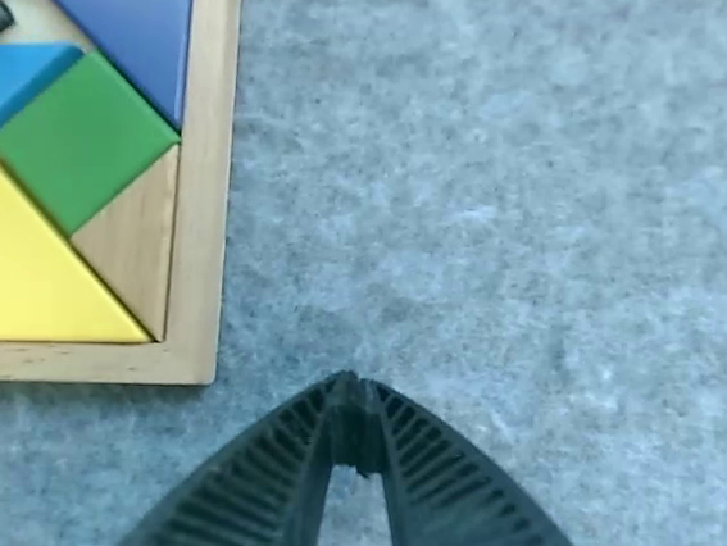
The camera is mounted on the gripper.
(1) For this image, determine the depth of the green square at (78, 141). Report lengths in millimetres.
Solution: 146 mm
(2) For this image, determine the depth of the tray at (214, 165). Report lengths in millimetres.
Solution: 144 mm
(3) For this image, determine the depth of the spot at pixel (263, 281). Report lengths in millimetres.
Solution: 145 mm
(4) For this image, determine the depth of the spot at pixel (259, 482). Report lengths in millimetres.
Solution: 94 mm
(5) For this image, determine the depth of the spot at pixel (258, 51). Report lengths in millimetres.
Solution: 157 mm
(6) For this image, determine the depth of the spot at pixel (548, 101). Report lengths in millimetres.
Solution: 146 mm
